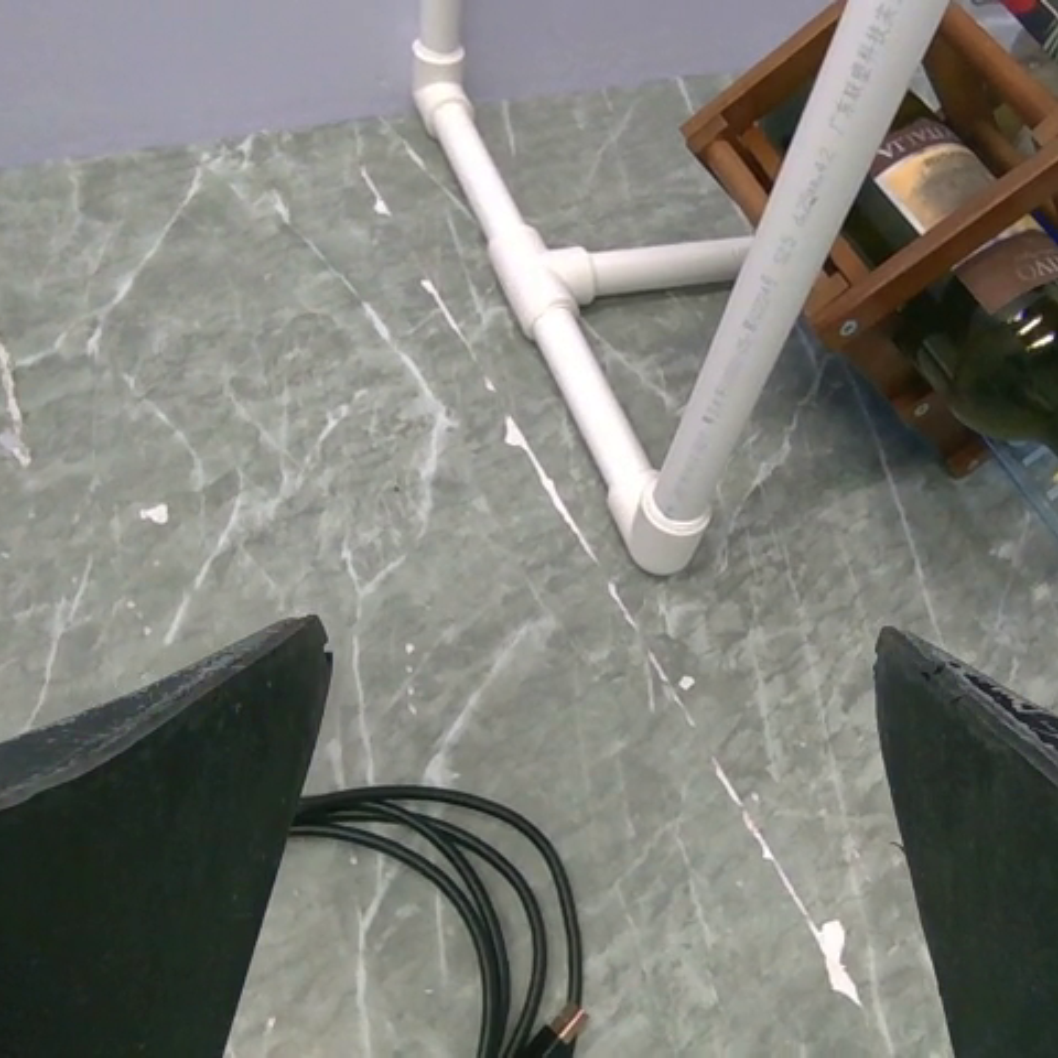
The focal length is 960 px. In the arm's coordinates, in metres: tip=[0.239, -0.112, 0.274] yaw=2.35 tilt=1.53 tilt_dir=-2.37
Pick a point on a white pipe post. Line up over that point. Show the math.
White pipe post: at (895, 54)
Spot straight below the gripper: (487, 982)
Error right in the picture: about 0.072 m
Error up in the picture: about 0.182 m
Picture right, in the arm's axes = (cos(yaw), sin(yaw)) = (cos(2.35), sin(2.35)) = (-0.703, 0.711)
Picture up, in the arm's axes = (-sin(yaw), cos(yaw)) = (-0.711, -0.703)
Move = error right * picture right + error up * picture up = 0.072 * (-0.703, 0.711) + 0.182 * (-0.711, -0.703) = (-0.180, -0.077) m
New position = tip + move = (0.239, -0.112) + (-0.180, -0.077) = (0.059, -0.189) m
Distance to move = sqrt((-0.180)^2 + (-0.077)^2) = 0.196 m
Lined up before moving (within 0.02 m)? 0.196 >= 0.02, so no
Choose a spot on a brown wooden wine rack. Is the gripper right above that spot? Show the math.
Brown wooden wine rack: at (1050, 181)
Spot straight below the gripper: (487, 982)
Error right in the picture: about 0.167 m
Error up in the picture: about 0.240 m
Picture right, in the arm's axes = (cos(yaw), sin(yaw)) = (cos(2.35), sin(2.35)) = (-0.703, 0.711)
Picture up, in the arm's axes = (-sin(yaw), cos(yaw)) = (-0.711, -0.703)
Move = error right * picture right + error up * picture up = 0.167 * (-0.703, 0.711) + 0.240 * (-0.711, -0.703) = (-0.288, -0.050) m
New position = tip + move = (0.239, -0.112) + (-0.288, -0.050) = (-0.049, -0.162) m
Distance to move = sqrt((-0.288)^2 + (-0.050)^2) = 0.292 m
Lined up (within 0.02 m)? 0.292 >= 0.02, so no
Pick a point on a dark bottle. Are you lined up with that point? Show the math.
Dark bottle: at (1006, 331)
Spot straight below the gripper: (487, 982)
Error right in the picture: about 0.168 m
Error up in the picture: about 0.213 m
Picture right, in the arm's axes = (cos(yaw), sin(yaw)) = (cos(2.35), sin(2.35)) = (-0.703, 0.711)
Picture up, in the arm's axes = (-sin(yaw), cos(yaw)) = (-0.711, -0.703)
Move = error right * picture right + error up * picture up = 0.168 * (-0.703, 0.711) + 0.213 * (-0.711, -0.703) = (-0.270, -0.030) m
New position = tip + move = (0.239, -0.112) + (-0.270, -0.030) = (-0.031, -0.142) m
Distance to move = sqrt((-0.270)^2 + (-0.030)^2) = 0.272 m
Lined up (within 0.02 m)? 0.272 >= 0.02, so no
